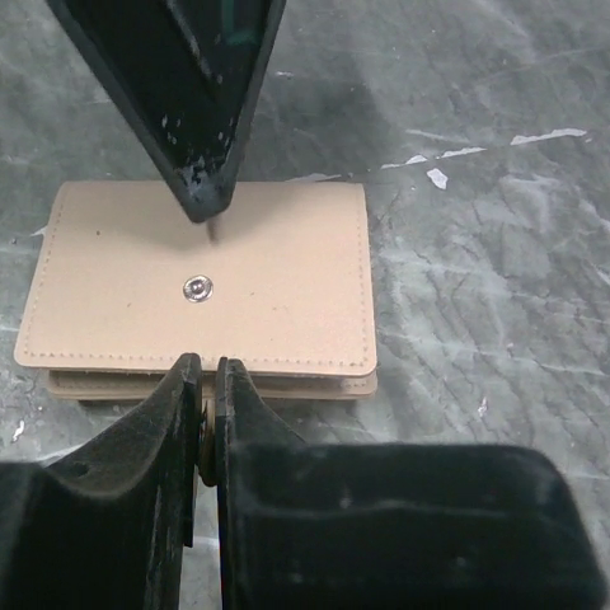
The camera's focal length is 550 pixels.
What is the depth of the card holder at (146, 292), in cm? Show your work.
Physical span ≈ 10.2 cm
Edge pixels: (31, 291), (371, 291)
Apparent span = 371 - 31 = 340 px
Distance from the camera = focal length × physical span / apparent span = 550 × 10.2 / 340 = 16.5 cm
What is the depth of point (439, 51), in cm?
22.5
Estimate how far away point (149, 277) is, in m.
0.165
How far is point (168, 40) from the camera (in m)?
0.132
